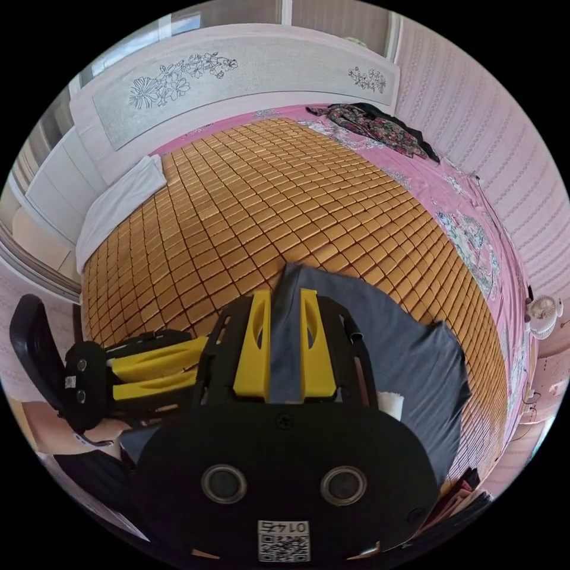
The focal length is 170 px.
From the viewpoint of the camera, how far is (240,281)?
7.78 inches

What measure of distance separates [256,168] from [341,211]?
0.641ft

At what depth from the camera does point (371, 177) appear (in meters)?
0.292

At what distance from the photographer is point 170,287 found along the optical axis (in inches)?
7.60

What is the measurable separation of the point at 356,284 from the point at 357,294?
0.013m

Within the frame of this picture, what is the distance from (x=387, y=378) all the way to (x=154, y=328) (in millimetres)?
292

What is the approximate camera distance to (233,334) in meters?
0.081

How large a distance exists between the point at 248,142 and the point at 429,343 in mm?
583

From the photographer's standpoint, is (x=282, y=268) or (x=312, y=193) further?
(x=312, y=193)

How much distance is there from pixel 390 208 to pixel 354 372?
32.2cm

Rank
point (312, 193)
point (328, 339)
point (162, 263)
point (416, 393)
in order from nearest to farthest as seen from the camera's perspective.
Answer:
point (328, 339)
point (416, 393)
point (162, 263)
point (312, 193)

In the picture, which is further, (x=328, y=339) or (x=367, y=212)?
(x=367, y=212)

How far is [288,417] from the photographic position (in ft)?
0.147

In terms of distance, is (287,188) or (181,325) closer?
(181,325)

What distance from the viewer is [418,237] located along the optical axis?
0.771ft

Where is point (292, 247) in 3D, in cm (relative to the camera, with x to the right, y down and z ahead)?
(1.2, -5.6, 21.7)

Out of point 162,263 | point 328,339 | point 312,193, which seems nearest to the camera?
point 328,339

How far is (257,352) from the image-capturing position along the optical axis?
0.072 metres

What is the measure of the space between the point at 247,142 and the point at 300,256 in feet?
1.305

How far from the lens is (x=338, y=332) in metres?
0.081

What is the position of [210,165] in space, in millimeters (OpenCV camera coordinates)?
(-167, -284, 298)

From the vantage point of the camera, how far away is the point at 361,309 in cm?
18.4

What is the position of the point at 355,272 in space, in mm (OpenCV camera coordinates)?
(95, -23, 205)
